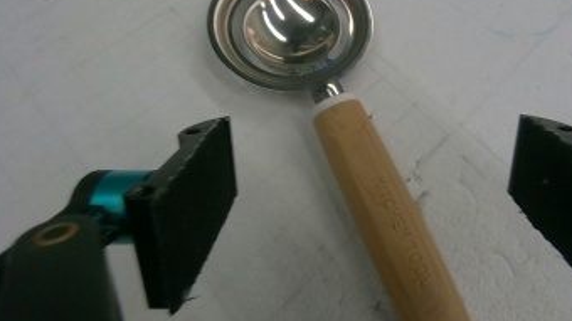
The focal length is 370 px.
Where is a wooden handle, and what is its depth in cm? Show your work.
Position in the image: (396, 234)
Edges: (361, 229), (414, 204)
Apparent size = sqrt((414 - 361)^2 + (229 - 204)^2) = 59 px
Actual size: about 2.1 cm
Depth = focal length * actual size / apparent size = 370 * 2.1 / 59 = 13.2 cm
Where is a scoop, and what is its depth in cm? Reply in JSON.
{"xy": [288, 12], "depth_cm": 17.0}
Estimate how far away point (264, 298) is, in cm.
12.8
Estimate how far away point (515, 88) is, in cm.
16.8
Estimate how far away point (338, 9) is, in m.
0.173
